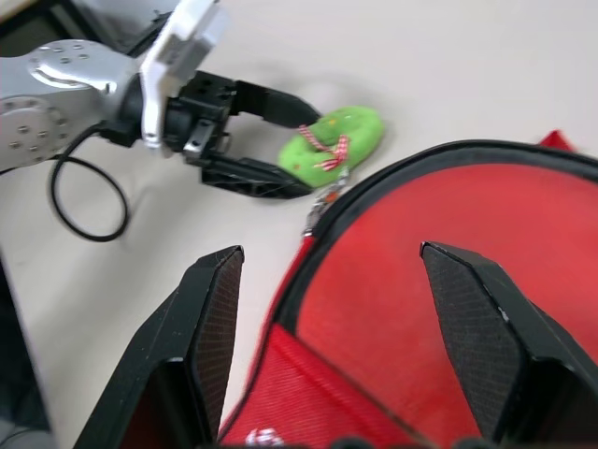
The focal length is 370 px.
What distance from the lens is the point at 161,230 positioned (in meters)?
0.29

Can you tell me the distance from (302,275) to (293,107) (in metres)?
0.15

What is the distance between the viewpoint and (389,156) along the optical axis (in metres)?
0.26

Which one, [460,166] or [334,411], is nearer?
[334,411]

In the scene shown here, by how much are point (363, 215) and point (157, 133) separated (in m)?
0.15

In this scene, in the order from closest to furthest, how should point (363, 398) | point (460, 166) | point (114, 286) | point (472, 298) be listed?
point (472, 298) < point (363, 398) < point (460, 166) < point (114, 286)

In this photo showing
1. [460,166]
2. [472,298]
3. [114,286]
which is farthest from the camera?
[114,286]

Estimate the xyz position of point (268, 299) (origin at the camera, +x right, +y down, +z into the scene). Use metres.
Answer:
(-0.015, 0.045, 0.223)

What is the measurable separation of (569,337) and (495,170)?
0.504ft

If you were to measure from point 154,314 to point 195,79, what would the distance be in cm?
23.4

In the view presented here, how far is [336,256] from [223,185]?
111mm

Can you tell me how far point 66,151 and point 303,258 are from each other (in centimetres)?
19.3

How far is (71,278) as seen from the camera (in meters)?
0.30

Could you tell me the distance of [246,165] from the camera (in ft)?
0.82

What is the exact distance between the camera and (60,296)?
0.963 ft

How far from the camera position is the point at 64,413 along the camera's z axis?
0.23 meters

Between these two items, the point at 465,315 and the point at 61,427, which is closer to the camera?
the point at 465,315

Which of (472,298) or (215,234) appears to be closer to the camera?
(472,298)

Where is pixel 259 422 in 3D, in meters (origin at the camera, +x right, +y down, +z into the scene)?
(-0.015, 0.087, 0.162)

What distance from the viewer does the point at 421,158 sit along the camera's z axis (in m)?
0.22

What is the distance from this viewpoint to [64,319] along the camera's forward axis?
277 mm

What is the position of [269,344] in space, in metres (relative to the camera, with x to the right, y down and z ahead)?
(-0.012, 0.058, 0.177)

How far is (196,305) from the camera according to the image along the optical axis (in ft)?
0.23
